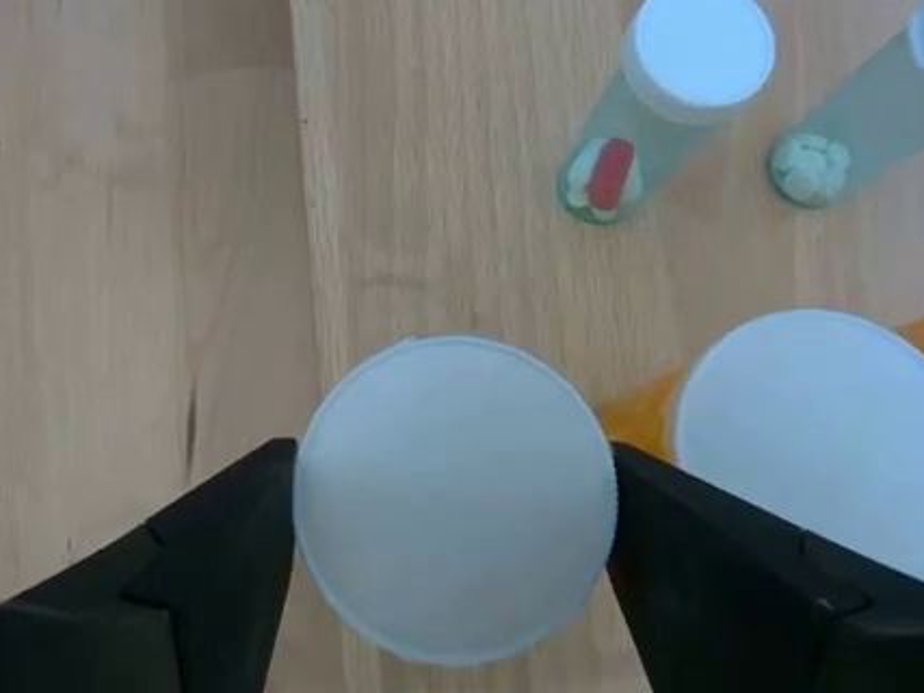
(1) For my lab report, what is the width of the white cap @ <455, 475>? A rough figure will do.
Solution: 0.04 m, roughly.
